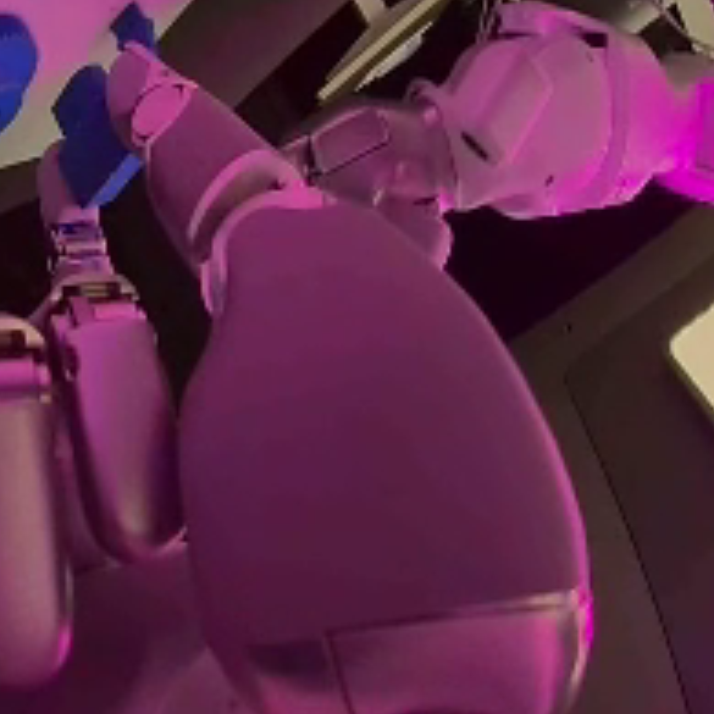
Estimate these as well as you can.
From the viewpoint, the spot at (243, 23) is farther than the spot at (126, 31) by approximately 6 inches.
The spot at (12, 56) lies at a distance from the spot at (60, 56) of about 2 inches.
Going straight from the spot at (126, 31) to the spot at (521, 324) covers 126 inches.
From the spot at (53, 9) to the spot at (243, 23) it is 9 inches.
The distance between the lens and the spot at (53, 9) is 6 inches.
